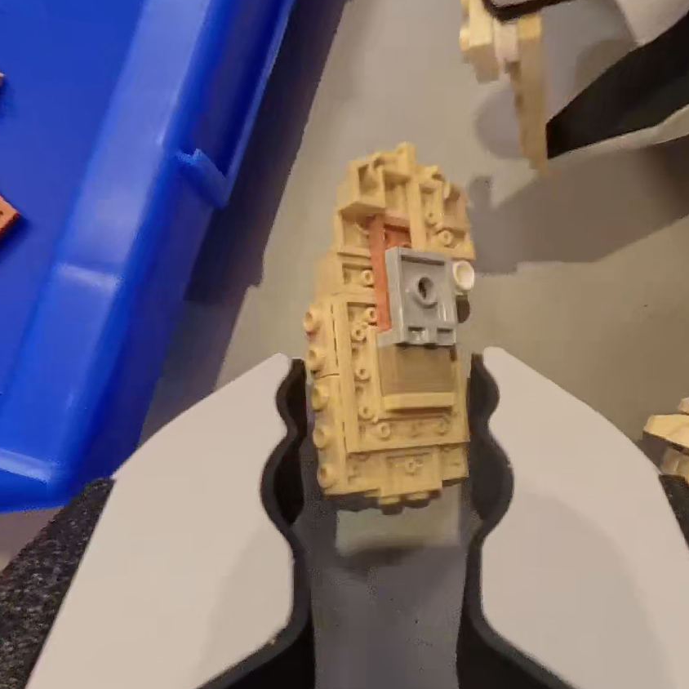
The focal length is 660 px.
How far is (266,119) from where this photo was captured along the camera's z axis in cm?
17.5

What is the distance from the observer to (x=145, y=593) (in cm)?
7.5

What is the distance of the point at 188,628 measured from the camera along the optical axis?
0.070m

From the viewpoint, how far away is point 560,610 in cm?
6.9

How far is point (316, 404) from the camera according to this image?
13.5cm

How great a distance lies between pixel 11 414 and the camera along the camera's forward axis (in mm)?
114
